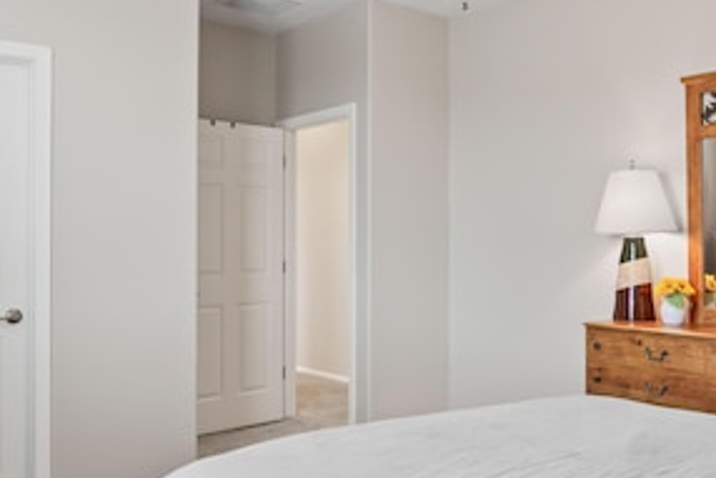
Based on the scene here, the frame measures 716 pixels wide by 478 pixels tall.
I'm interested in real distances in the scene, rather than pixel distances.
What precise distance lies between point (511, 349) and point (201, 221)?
214 centimetres

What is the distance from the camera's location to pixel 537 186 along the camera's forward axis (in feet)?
14.6

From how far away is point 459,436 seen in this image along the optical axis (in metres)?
1.96

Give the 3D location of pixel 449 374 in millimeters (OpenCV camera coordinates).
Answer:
(596, 863, 4932)

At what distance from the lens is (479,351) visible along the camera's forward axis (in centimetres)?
473

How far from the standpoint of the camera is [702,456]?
1.73 m

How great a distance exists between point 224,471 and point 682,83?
3005 millimetres

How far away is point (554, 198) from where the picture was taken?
434 cm

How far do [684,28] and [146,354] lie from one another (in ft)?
9.89

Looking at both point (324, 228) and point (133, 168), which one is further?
point (324, 228)

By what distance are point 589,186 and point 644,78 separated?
623mm

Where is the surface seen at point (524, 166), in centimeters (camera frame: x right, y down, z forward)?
(98, -42, 452)

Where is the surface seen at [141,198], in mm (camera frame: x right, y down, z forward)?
(-993, -180, 3831)

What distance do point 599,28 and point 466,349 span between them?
2025 mm

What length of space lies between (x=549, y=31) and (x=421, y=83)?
2.89 ft

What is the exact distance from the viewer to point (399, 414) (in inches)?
186

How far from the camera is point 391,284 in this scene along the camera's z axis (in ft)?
15.5

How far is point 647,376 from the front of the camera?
336 cm

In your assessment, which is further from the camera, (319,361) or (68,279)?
(319,361)

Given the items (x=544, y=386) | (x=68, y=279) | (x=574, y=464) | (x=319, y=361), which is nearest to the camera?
(x=574, y=464)

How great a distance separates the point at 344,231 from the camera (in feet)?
23.4

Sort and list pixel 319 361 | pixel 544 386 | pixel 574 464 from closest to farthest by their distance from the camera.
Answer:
pixel 574 464, pixel 544 386, pixel 319 361

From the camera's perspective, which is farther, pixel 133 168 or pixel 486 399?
pixel 486 399
